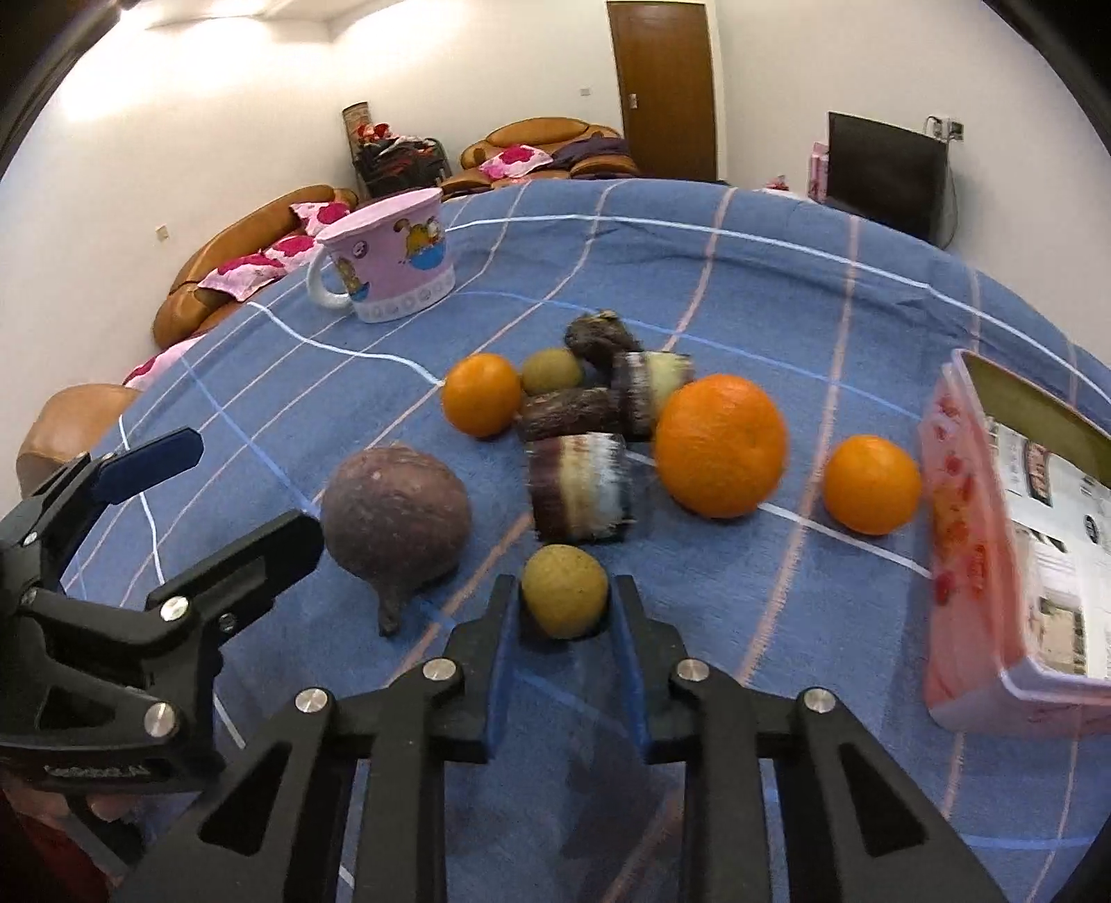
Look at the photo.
(1) Benchmarked against the small tan-yellow fruit at pixel <564, 587>, is the pink mug at pixel <387, 249> farther or closer from the viewer's standpoint?
Solution: Farther
(2) If the robot picked up the small tan-yellow fruit at pixel <564, 587>, would it need to carry it left or right to reach the pink mug at pixel <387, 249>?
Solution: Left
(3) Is the gripper opening of 4.6 cm wide enough to fit around the small tan-yellow fruit at pixel <564, 587>?
Solution: Yep
(4) In the camera image, is the small tan-yellow fruit at pixel <564, 587> up or down from the pink mug at pixel <387, 249>?
Solution: Down
